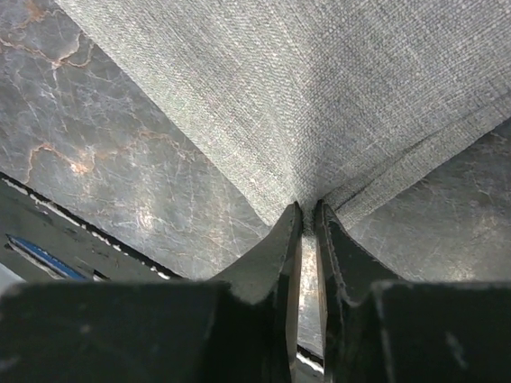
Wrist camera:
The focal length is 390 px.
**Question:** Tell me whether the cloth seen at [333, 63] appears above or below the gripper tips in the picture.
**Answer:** above

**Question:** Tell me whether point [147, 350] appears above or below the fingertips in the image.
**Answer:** below

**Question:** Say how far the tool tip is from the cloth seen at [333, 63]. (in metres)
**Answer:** 0.056

